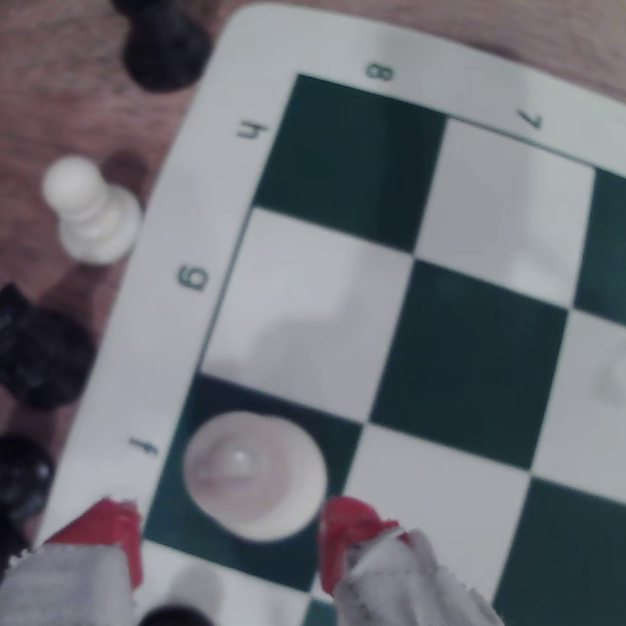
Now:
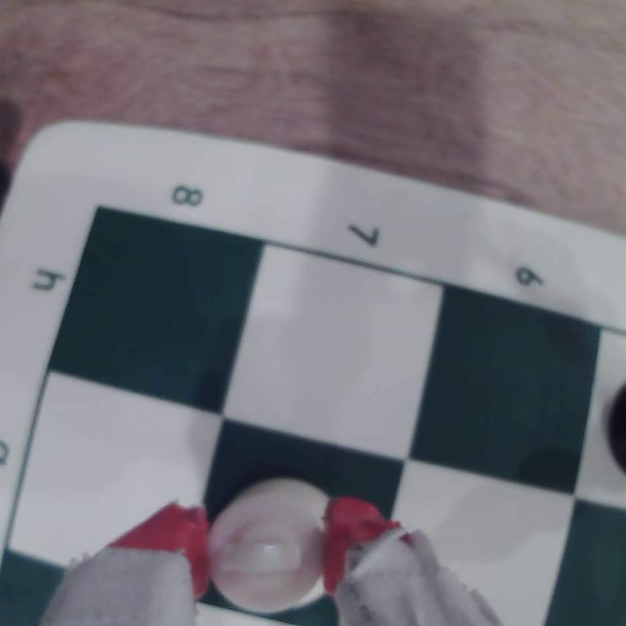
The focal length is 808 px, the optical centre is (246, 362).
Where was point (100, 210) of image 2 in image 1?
[301, 76]
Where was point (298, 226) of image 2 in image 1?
[476, 106]
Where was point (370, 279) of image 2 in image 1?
[537, 156]
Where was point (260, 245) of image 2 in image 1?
[444, 118]
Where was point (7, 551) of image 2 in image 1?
[199, 375]
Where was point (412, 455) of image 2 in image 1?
[574, 305]
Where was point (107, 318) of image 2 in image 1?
[309, 166]
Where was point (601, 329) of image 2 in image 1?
out of view
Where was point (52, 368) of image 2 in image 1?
[256, 203]
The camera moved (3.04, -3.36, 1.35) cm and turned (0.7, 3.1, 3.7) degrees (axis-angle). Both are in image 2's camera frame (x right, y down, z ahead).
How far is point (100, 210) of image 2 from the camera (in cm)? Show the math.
Same point in image 1: (301, 76)
Lens distortion: too large to triangulate
Depth ≈ 16.8 cm
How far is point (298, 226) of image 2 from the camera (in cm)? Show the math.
Same point in image 1: (476, 106)
Lens distortion: too large to triangulate
Depth ≈ 16.6 cm
